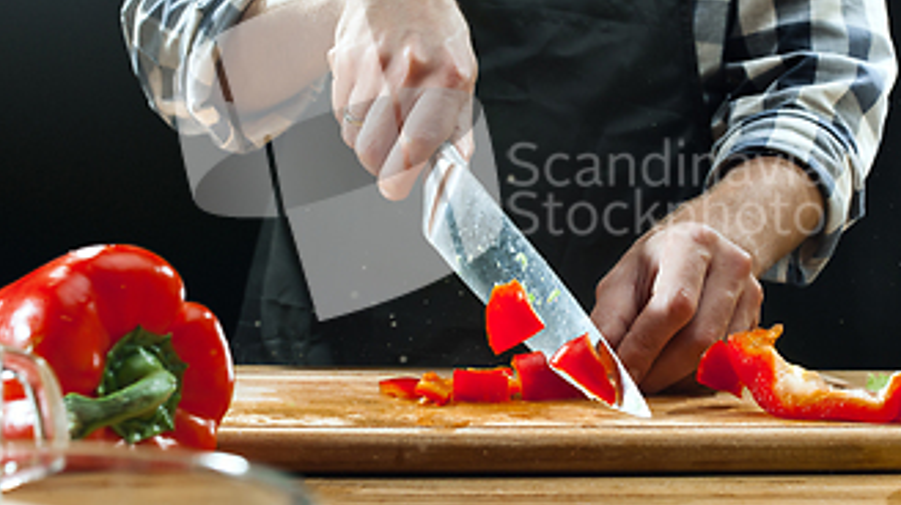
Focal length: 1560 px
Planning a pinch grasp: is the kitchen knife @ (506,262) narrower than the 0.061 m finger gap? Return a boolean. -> true
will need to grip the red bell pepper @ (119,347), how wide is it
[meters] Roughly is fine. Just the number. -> 0.09
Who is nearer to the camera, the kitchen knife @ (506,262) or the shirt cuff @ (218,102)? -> kitchen knife
